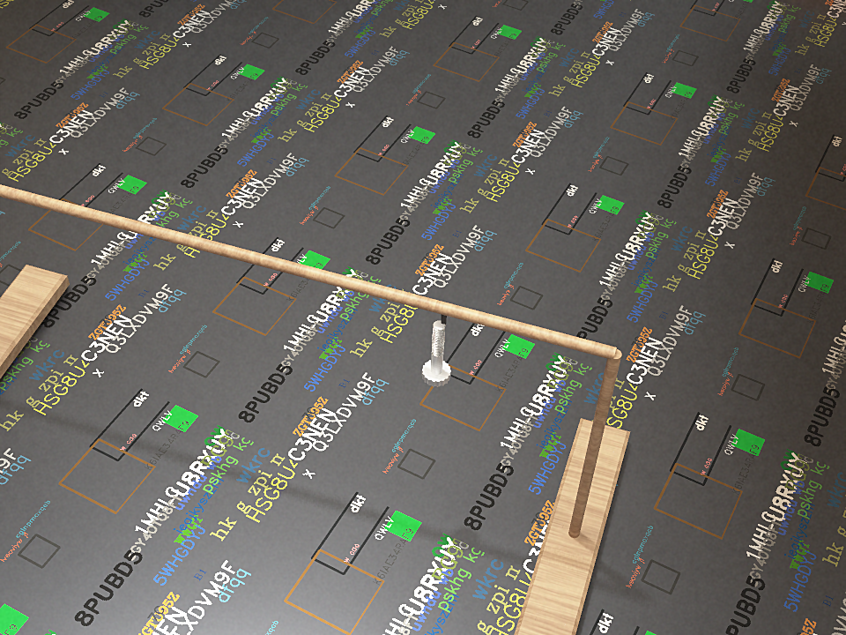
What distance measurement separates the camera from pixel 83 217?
1.964 feet

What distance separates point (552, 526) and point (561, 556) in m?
0.019

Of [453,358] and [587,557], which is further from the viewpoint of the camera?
[453,358]

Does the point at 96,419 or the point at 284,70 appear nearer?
the point at 96,419

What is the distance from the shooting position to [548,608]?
2.075 feet

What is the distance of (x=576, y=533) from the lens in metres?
0.658

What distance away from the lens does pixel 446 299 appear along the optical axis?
2.603 ft

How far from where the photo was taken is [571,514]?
2.203ft

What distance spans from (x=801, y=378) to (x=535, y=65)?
0.349 metres

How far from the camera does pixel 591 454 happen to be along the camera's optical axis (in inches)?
23.76

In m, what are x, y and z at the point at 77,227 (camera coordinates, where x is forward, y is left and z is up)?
(0.828, 0.236, 0.061)

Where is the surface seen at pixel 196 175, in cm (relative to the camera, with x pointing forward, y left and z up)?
(86.6, 16.2, 10.1)

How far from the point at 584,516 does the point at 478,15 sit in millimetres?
497

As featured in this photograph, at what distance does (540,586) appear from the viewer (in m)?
0.641

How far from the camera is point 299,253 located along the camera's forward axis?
0.818 metres

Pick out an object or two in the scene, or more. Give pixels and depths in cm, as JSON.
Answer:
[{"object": "bolt", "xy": [436, 366], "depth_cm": 59.0}]

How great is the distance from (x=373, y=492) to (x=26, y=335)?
0.243 m
